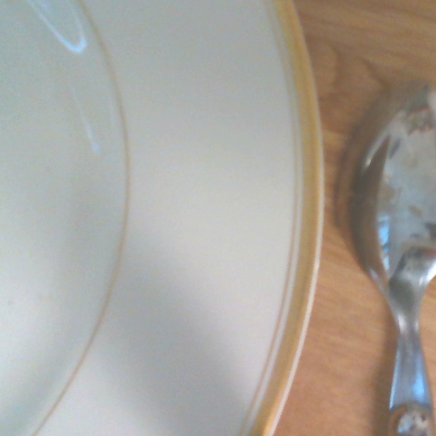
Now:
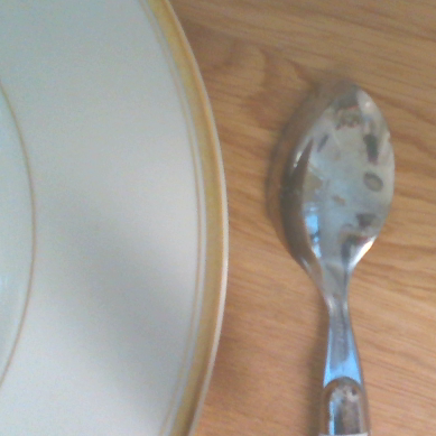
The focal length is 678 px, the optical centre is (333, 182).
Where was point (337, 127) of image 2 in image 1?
[410, 131]
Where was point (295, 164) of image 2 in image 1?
[364, 169]
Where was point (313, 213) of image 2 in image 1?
[385, 224]
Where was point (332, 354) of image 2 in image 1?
[400, 376]
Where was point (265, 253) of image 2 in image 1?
[327, 265]
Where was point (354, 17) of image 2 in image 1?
[426, 11]
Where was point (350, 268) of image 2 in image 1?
[422, 284]
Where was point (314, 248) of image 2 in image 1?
[384, 261]
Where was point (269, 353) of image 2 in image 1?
[331, 373]
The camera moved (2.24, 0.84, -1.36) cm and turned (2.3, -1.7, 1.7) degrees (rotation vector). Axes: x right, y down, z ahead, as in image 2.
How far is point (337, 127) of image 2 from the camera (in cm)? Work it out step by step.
Same point in image 1: (410, 131)
Lens distortion: small
Without the rotation = (410, 131) rotated by (-2.3, 1.7, -1.7) degrees = (429, 156)
Shift in x = 429 - 337 = 92 px
Pixels from centre = 429 - 333 = 96 px
Depth = (focal length × move right - pixels from centre × move ahead) / shift = (678 × 2.24 - 96 × (-1.36)) / 92 = (1518.72 - (-130.56)) / 92 = 1649.28 / 92 = 17.9 cm
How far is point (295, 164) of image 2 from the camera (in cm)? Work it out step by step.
Same point in image 1: (364, 169)
Lens distortion: small
Without the rotation = (364, 169) rotated by (-2.3, 1.7, -1.7) degrees = (384, 195)
Shift in x = 384 - 295 = 89 px
Pixels from centre = 384 - 333 = 51 px
Depth = (focal length × move right - pixels from centre × move ahead) / shift = (678 × 2.24 - 51 × (-1.36)) / 89 = (1518.72 - (-69.36)) / 89 = 1588.08 / 89 = 17.8 cm
